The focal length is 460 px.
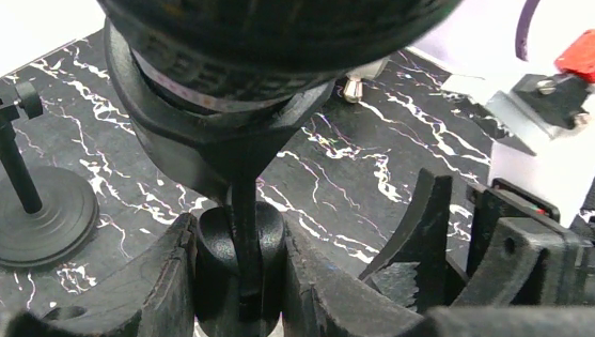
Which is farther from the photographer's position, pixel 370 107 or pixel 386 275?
pixel 370 107

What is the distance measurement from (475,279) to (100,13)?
1.997 ft

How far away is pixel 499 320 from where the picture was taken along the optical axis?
3.5 cm

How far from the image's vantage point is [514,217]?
19.7 cm

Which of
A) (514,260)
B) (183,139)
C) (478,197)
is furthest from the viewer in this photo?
(478,197)

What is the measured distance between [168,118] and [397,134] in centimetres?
51.0

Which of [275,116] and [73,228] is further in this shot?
[73,228]

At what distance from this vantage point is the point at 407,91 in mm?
628

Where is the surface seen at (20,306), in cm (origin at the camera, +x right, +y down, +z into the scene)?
(-23.3, 11.6, 36.3)

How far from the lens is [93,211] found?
0.418 meters

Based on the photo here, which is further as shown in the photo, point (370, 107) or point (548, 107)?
point (370, 107)

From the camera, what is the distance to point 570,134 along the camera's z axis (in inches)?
7.69

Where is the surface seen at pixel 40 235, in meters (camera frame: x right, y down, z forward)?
(-0.230, 0.060, 0.387)

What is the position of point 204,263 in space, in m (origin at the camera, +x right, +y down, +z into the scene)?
(-0.022, 0.023, 0.109)

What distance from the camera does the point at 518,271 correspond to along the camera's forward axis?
0.169m

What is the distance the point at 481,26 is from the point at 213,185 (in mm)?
657

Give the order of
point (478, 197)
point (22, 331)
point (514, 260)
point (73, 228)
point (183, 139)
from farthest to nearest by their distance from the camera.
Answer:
point (73, 228) → point (478, 197) → point (514, 260) → point (183, 139) → point (22, 331)

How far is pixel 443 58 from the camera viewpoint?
0.706m

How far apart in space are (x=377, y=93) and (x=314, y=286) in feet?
1.798

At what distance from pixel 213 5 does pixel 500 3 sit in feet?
2.220

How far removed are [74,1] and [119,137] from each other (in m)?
0.224

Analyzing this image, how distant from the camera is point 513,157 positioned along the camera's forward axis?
21.8 cm

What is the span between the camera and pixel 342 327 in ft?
0.207
